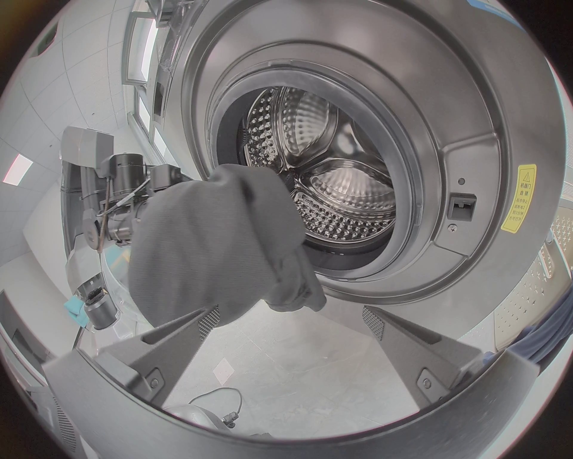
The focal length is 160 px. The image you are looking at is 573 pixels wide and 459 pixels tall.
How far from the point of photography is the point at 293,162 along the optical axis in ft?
1.68

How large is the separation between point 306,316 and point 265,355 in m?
0.21

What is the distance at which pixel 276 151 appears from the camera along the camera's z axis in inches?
19.60

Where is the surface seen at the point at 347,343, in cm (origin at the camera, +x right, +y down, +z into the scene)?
(18.7, 35.5, 39.2)

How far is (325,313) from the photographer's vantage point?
45.7 centimetres

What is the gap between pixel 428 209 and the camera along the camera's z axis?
0.10 metres

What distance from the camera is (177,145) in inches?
11.17

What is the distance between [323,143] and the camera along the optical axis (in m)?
0.39

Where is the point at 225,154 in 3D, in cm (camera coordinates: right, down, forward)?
(-10.5, -12.7, 23.9)

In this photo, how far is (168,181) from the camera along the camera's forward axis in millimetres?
149

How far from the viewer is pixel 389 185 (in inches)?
14.39

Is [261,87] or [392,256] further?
[392,256]

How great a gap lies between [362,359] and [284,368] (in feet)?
0.80

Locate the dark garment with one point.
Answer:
(216, 246)

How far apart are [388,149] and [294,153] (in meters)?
0.45

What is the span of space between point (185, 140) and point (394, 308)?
48.3 centimetres

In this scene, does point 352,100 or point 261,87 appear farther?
point 261,87

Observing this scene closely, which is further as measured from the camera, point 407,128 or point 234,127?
point 234,127
